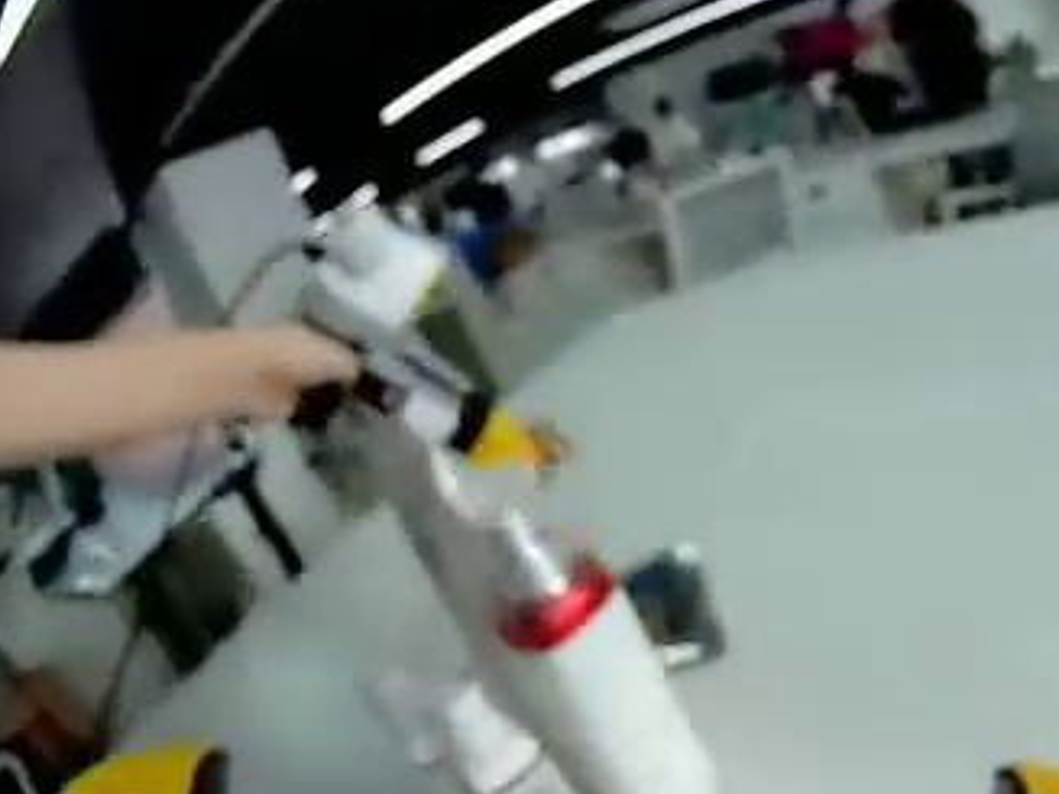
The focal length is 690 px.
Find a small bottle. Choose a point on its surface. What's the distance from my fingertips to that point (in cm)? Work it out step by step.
Where the fingertips would meet: at (657, 735), depth ≈ 12.8 cm
Small bottle: at (578, 675), depth ≈ 21.0 cm
Ahead = object depth − fingertip depth = 21.0 − 12.8 = 8.2 cm
Right of the fingertips ≈ -1.8 cm
Down from the fingertips ≈ 1.5 cm
Distance = √(ahead² + right² + down²) = √(8.2² + (-1.8)² + 1.5²) = 8.5 cm
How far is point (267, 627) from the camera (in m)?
0.624
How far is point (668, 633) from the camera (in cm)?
37.8
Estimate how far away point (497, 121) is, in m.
4.876
